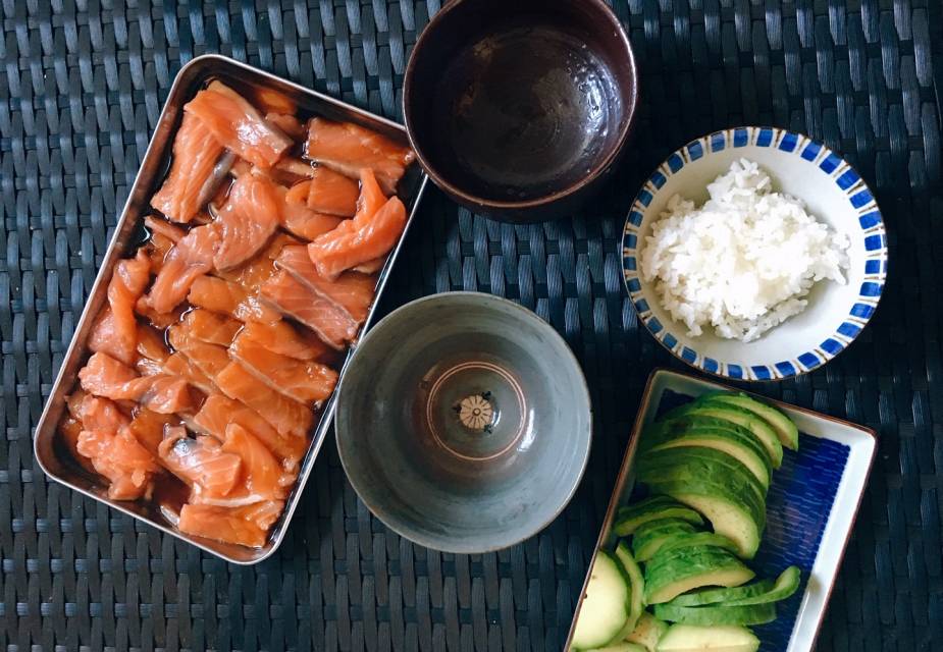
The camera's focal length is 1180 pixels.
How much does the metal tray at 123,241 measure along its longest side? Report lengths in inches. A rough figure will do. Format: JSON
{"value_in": 9}
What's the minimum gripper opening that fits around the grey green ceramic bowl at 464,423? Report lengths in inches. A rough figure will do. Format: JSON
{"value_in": 5}
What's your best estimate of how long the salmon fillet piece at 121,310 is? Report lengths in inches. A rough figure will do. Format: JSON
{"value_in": 2}
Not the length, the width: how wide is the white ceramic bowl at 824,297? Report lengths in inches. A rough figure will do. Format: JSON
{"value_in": 5}
